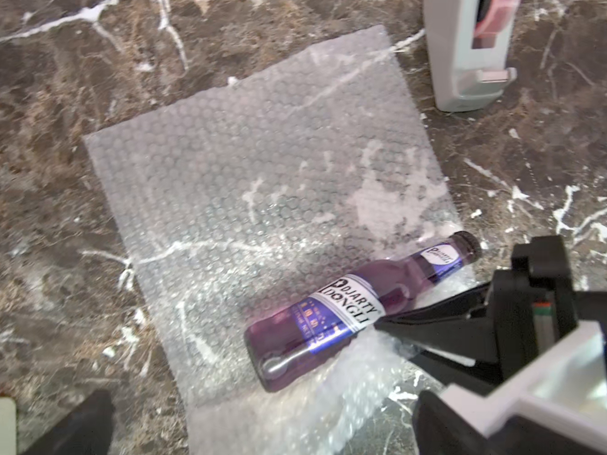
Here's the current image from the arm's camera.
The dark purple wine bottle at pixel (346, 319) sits 15.5 cm from the gripper's fingertips.
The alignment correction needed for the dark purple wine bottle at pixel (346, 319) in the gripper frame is 6.5 cm to the right and 7.4 cm down.
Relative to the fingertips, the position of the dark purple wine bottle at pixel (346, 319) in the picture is higher.
